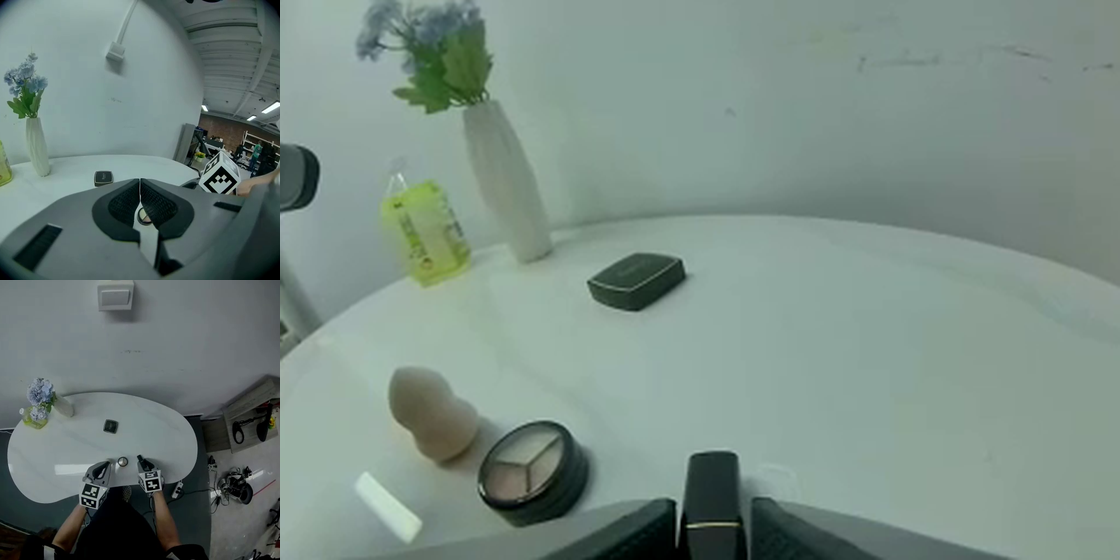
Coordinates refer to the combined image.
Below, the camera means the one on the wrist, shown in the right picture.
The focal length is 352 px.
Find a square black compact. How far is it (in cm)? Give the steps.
Pixel: (637, 280)
Edge pixels: (600, 301), (677, 258)
Span in pixels = √((677 − 600)² + (301 − 258)²) = 88 px
Real span ≈ 7.4 cm
Depth = focal length × real span ÷ span in pixels = 352 × 7.4 ÷ 88 = 29.6 cm
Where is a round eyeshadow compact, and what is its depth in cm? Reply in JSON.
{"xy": [530, 470], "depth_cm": 13.7}
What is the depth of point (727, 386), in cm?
19.0
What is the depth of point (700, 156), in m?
0.44
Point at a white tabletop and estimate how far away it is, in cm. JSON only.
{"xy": [1007, 405], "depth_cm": 14.1}
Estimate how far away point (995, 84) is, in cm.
27.5
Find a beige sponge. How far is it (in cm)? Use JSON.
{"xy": [436, 415], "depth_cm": 15.7}
